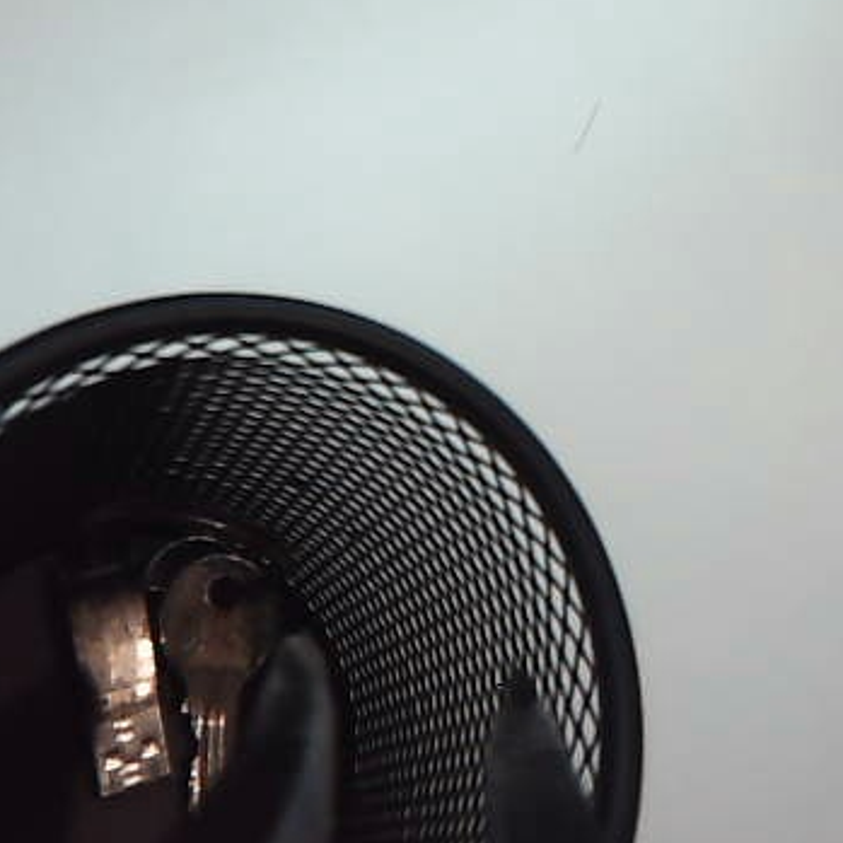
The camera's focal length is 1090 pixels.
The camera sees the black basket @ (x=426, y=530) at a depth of 6.3 inches.
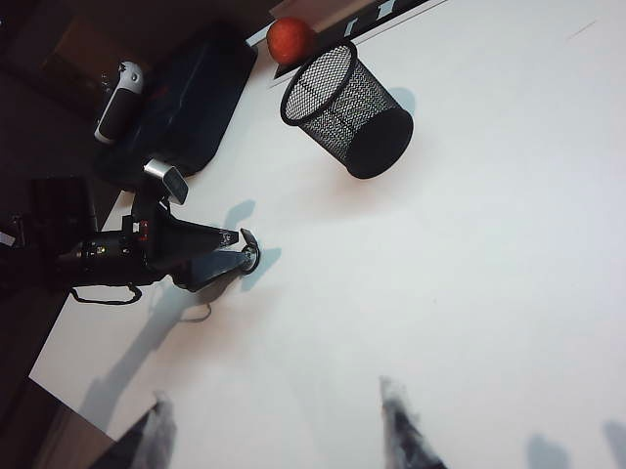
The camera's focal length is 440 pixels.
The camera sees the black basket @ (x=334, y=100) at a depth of 14.7 inches.
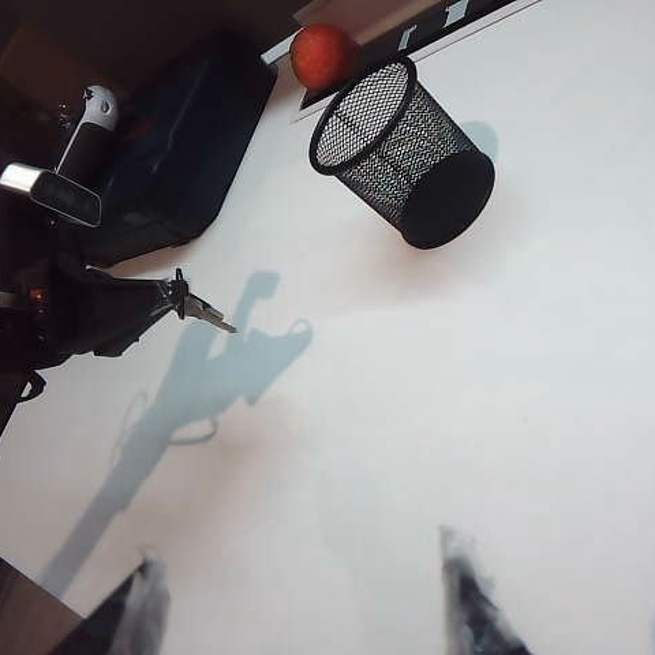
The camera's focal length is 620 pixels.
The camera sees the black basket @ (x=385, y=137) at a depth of 14.7 inches.
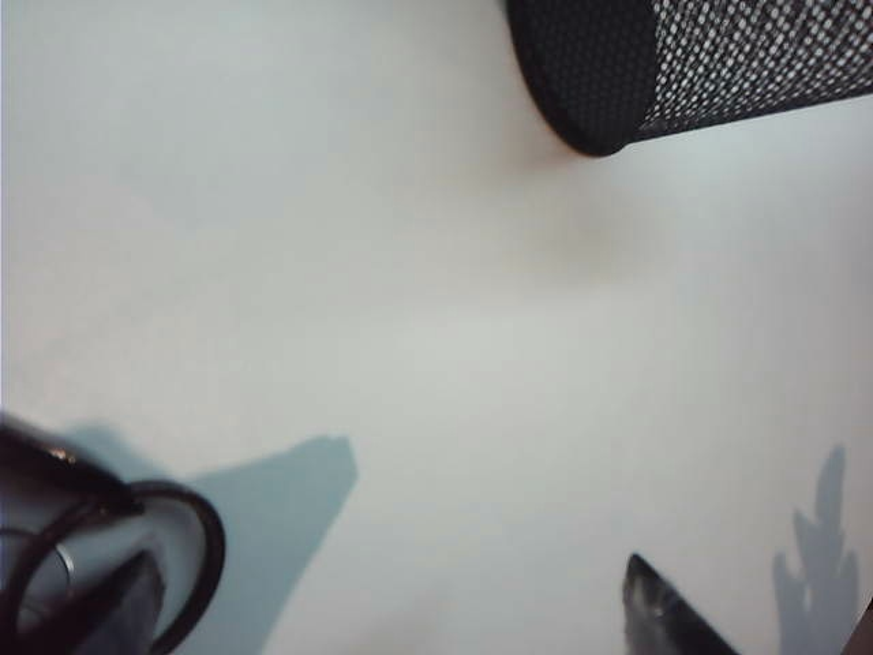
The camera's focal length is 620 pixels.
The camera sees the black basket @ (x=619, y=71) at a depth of 8.0 inches.
